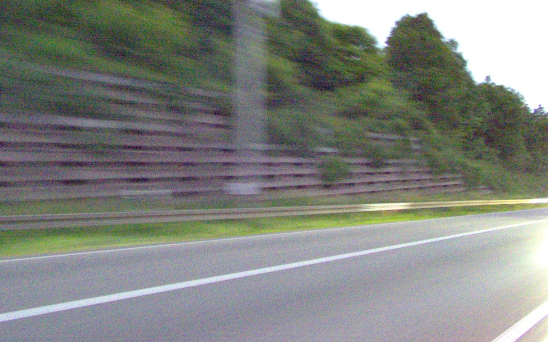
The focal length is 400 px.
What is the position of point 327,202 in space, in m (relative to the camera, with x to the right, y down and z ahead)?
(2.48, 1.45, 19.32)

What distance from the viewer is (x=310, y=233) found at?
1324 cm

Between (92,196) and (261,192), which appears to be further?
(261,192)

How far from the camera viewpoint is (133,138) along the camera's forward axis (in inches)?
581

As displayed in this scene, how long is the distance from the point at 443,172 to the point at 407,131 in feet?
18.6

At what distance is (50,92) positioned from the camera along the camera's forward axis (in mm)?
12897

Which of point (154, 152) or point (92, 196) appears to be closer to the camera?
point (92, 196)

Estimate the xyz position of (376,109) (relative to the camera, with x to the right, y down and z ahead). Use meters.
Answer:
(7.39, -4.31, 30.95)

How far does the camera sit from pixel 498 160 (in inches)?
2539

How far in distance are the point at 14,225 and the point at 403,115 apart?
30191 mm

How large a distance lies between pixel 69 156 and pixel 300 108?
49.4ft

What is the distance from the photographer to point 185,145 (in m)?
16.6

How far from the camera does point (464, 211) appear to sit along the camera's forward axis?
2629 centimetres

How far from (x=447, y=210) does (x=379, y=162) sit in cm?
489

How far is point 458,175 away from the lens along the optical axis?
3737 centimetres

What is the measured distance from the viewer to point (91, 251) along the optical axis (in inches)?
339

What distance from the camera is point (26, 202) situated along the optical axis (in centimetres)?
1044

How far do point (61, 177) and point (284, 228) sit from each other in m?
7.75

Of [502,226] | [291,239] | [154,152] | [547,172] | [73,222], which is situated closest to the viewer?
[73,222]

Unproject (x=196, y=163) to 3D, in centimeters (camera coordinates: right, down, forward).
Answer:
(-334, -34, 1707)

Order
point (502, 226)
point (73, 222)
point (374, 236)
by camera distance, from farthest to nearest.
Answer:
point (502, 226) → point (374, 236) → point (73, 222)

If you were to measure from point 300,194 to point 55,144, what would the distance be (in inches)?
446

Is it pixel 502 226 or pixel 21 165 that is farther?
pixel 502 226
